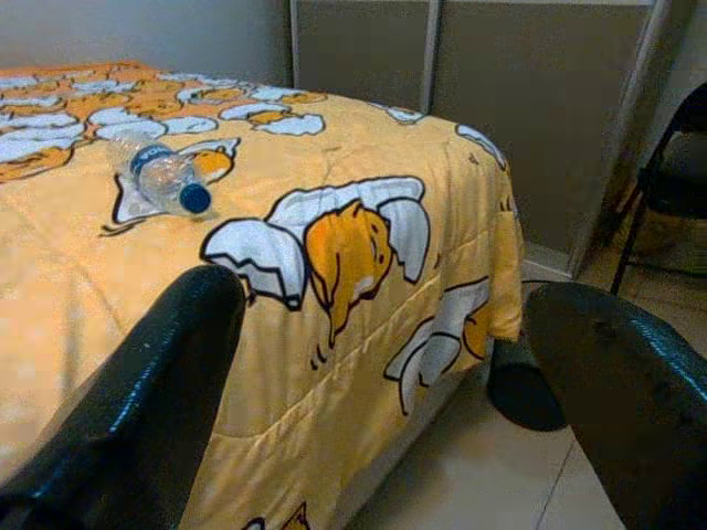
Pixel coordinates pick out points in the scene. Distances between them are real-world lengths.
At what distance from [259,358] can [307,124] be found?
0.475m

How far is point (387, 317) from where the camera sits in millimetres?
564

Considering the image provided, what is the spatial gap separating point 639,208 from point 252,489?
1159 millimetres

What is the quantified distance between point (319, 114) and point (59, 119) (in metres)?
0.463

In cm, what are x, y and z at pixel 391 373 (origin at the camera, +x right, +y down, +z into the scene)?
(5.3, 14.8, 60.2)

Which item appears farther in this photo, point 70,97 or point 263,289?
point 70,97

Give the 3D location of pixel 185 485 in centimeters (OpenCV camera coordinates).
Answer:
(-2.7, 3.7, 7.4)

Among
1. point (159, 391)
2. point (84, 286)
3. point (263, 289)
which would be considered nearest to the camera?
point (159, 391)

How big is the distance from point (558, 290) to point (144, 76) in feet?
4.354

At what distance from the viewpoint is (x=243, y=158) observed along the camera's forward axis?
0.612 m

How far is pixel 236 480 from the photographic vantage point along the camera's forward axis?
1.292 ft

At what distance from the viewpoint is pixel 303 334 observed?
452 mm

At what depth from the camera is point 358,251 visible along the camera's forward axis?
0.518 meters

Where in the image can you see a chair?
(674,176)

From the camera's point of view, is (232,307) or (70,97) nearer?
(232,307)

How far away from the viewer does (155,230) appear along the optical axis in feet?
1.431

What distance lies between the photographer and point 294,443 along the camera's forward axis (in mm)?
449

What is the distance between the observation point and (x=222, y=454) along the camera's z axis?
15.03 inches
